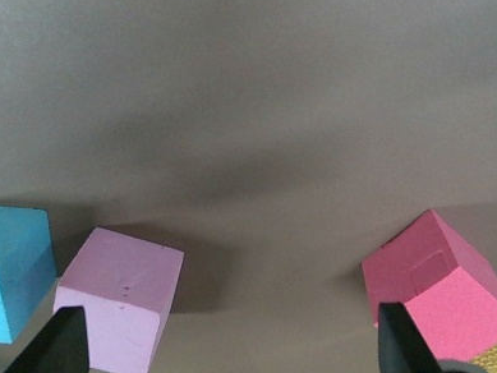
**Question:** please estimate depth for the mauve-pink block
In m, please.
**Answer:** about 0.285 m

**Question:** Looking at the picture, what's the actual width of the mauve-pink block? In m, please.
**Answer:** about 0.065 m

